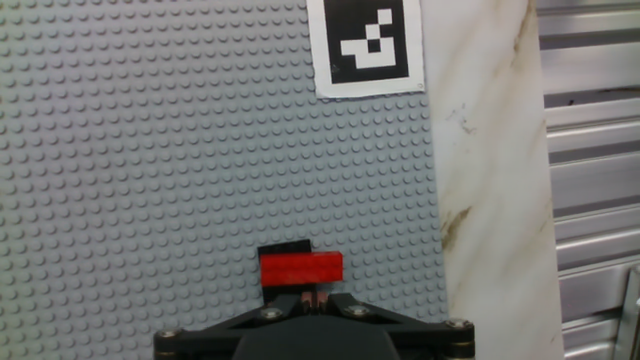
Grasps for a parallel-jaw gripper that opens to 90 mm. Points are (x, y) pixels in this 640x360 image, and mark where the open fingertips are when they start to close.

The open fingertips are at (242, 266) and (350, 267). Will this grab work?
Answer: Yes

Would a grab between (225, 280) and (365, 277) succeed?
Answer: Yes

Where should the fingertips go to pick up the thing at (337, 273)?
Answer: [[297, 232], [300, 307]]

